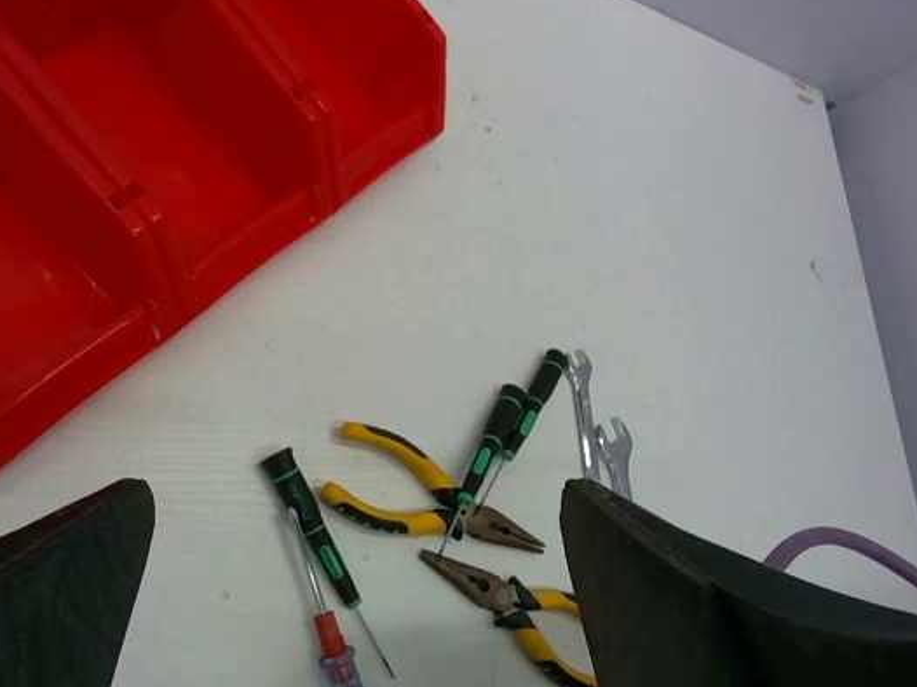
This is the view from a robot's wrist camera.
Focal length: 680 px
For the longest reach from an image edge to the green-handled screwdriver seen at (281, 468), should the arm enter from the right or left edge? right
Scanning sideways across the image, starting from which edge, left or right, would the red divided tray seen at (56, 168) turn up later? right
